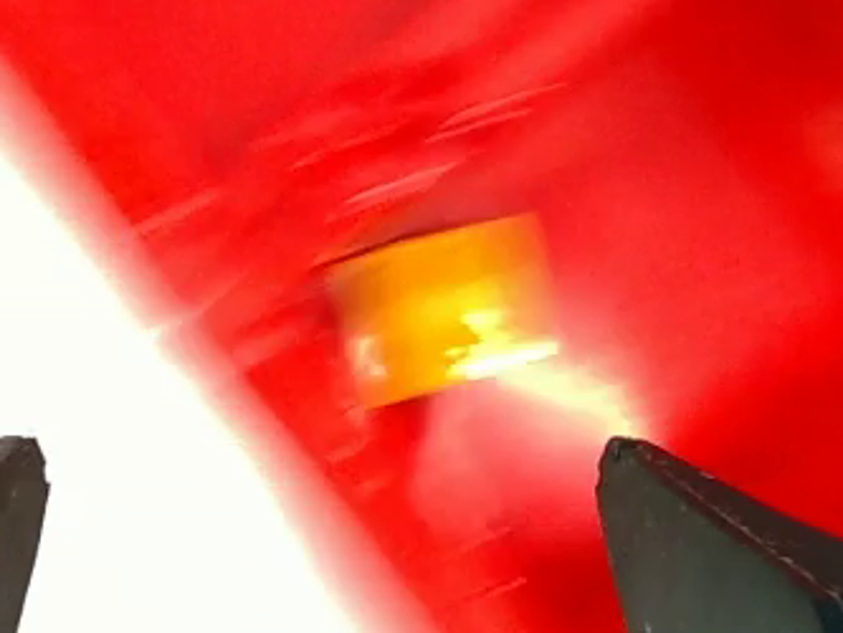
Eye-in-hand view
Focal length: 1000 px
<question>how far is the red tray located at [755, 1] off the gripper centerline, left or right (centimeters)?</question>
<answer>right by 10.2</answer>
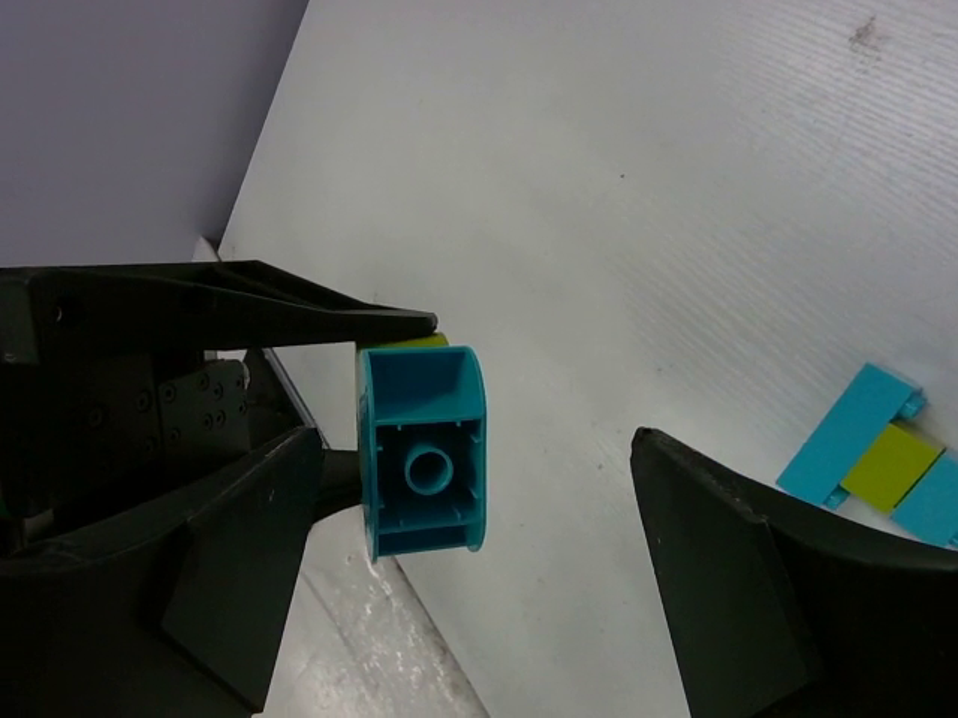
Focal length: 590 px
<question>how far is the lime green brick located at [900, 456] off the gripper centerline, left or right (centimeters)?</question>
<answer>right by 16.4</answer>
